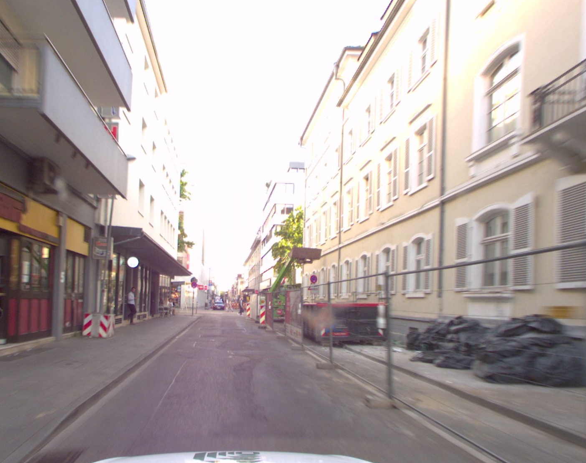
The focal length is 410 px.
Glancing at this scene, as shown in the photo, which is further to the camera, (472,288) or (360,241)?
(360,241)

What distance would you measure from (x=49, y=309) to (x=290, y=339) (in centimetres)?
917

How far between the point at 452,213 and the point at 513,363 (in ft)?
20.6

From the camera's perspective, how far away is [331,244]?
2798cm

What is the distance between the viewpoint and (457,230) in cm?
1348

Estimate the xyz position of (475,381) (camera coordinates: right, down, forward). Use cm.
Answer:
(359, 301, 856)

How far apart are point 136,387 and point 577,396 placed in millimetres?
7508

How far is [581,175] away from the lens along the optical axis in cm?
934

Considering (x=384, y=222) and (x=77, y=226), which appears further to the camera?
(x=384, y=222)

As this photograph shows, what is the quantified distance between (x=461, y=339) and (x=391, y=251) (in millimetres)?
7755

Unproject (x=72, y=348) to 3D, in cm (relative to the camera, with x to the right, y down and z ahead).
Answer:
(-563, 289, 930)

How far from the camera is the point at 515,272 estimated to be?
10.7 m

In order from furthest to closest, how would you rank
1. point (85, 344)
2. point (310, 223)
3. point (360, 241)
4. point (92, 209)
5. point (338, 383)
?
point (310, 223)
point (360, 241)
point (92, 209)
point (85, 344)
point (338, 383)

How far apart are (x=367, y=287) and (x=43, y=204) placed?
1523cm

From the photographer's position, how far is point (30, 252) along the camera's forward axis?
1006cm

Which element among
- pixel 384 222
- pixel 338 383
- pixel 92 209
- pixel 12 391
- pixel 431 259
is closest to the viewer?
pixel 12 391

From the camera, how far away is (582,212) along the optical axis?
30.0ft

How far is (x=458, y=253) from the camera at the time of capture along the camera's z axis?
13.3 meters

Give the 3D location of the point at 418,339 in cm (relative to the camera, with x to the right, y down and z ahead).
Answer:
(398, 355, 1381)

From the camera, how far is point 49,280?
10036 millimetres

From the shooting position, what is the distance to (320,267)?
30646 mm

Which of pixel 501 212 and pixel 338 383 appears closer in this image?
pixel 338 383

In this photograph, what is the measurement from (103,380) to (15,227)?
13.8ft
